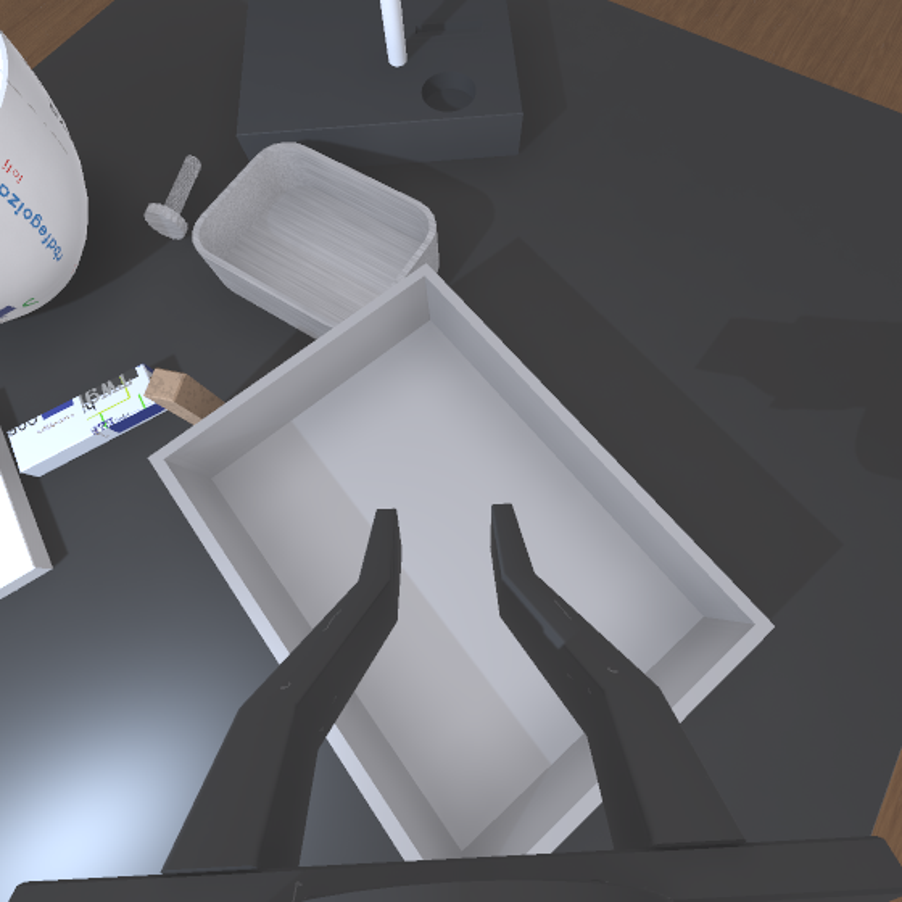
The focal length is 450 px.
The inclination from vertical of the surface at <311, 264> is 90°.
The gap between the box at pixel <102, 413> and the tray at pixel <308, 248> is 2.8 in.
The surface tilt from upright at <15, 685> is 90°.
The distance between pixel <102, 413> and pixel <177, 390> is 3.4 in.
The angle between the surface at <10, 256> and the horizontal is 76°.
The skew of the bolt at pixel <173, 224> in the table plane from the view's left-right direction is 78°.
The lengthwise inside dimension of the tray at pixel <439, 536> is 8.9 in.
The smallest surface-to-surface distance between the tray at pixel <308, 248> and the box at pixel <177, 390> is 2.6 in.
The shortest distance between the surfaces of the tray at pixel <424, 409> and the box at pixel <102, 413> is 2.0 in.
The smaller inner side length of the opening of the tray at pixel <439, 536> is 6.3 in.
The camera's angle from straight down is 16°.
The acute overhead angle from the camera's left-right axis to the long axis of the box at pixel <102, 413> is 31°.
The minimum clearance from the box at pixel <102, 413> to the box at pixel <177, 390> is 1.1 in.
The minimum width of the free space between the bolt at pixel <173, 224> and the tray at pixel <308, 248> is 1.1 in.
